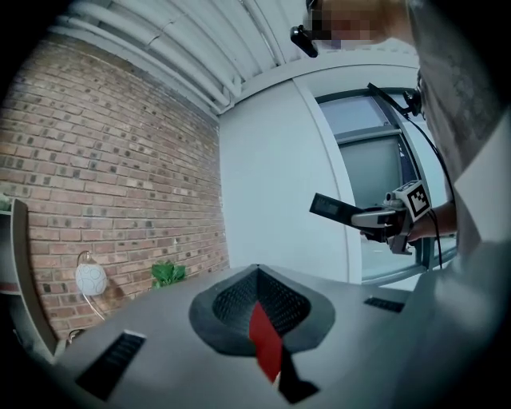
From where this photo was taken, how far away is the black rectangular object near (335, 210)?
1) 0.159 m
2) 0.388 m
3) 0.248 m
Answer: 3) 0.248 m
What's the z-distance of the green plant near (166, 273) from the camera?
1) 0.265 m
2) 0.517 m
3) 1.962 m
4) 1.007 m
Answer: 2) 0.517 m
